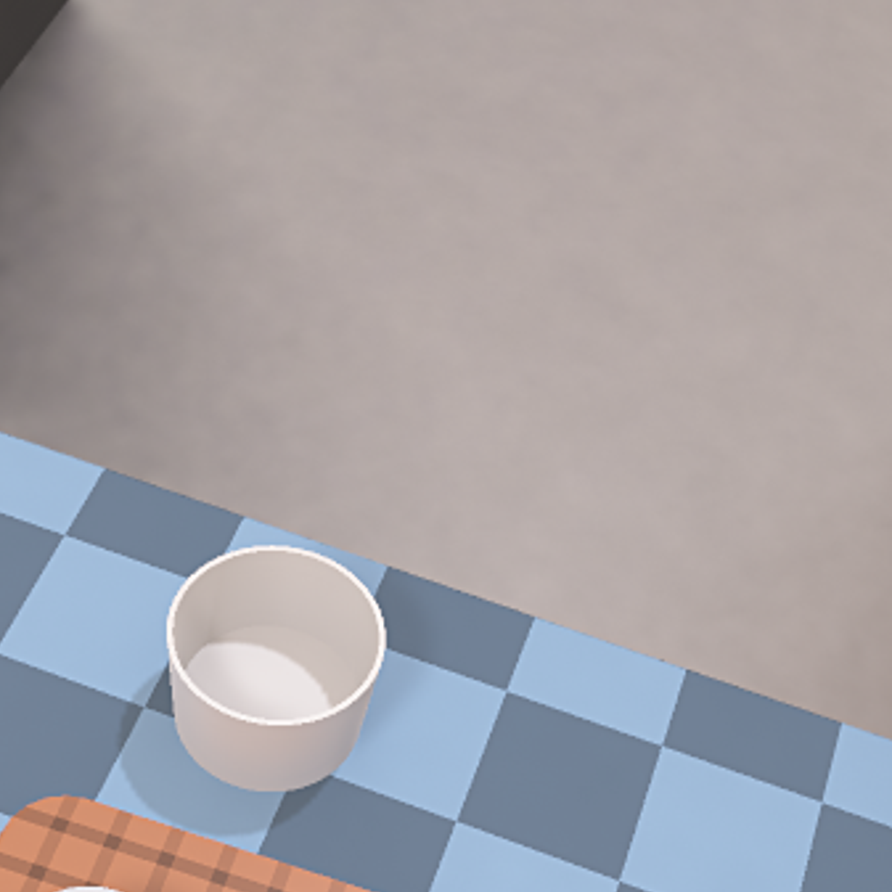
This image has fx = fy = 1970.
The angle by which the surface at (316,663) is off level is 0°.
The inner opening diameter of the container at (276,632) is 0.046 m.
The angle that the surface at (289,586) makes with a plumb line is 4°.
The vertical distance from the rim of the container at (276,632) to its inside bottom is 0.027 m.
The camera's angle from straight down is 41°.
